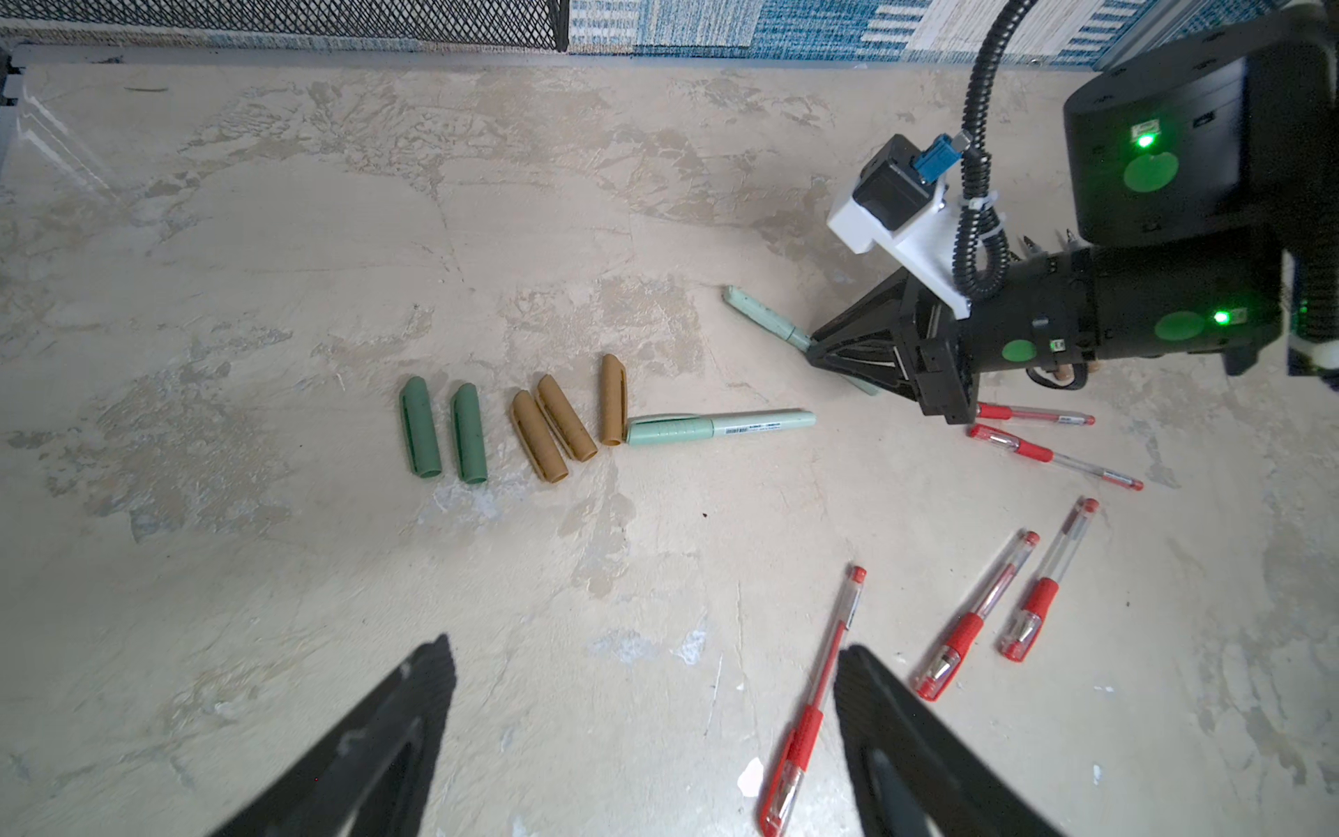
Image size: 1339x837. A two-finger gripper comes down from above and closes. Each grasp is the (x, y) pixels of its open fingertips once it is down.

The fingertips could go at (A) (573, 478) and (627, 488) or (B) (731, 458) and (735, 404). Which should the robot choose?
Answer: B

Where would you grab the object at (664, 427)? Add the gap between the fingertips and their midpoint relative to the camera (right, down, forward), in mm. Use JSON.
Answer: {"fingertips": [[703, 462], [711, 405]], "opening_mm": 40, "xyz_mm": [44, 18, 320]}

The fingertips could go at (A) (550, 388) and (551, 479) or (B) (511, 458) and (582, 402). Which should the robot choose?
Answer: B

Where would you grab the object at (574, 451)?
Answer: [[509, 457], [589, 409]]

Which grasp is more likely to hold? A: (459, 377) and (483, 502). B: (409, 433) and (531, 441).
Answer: A

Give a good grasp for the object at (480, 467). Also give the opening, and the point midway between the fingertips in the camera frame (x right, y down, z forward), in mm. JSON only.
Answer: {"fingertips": [[459, 382], [484, 496]], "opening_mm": 71, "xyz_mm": [-105, 19, 289]}

